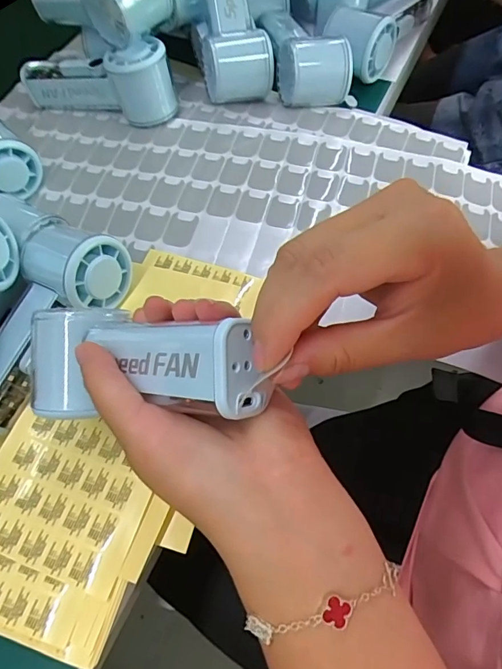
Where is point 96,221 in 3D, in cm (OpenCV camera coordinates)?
(-13.6, -9.9, 38.5)

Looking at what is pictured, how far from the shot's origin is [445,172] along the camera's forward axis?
38.9cm

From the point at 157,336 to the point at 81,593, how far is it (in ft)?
0.52

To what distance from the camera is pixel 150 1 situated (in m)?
0.40

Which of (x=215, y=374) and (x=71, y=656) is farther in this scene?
(x=71, y=656)

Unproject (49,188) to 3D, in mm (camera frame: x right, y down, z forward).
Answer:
(-187, -136, 409)

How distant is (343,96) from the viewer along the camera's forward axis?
0.44 metres

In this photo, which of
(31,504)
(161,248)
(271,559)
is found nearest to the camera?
(271,559)

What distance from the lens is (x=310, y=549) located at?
0.504 feet

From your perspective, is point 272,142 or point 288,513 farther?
point 272,142

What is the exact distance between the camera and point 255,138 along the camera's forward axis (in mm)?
420

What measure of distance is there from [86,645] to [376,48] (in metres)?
0.53

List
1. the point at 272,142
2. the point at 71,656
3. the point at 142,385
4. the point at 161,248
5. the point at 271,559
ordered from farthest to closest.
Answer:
the point at 272,142 > the point at 161,248 > the point at 71,656 > the point at 142,385 > the point at 271,559

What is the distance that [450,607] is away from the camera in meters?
0.30

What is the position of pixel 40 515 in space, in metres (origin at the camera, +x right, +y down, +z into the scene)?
(-0.126, 0.109, 0.263)

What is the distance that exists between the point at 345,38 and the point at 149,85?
0.19m

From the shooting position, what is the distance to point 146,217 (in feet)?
1.25

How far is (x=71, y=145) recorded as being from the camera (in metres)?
0.44

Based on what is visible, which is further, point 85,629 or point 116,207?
point 116,207

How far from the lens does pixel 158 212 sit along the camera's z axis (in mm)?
382

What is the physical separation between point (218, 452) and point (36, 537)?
0.17 m

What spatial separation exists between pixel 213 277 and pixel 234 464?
0.20 meters

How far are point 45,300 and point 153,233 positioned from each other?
4.20 inches
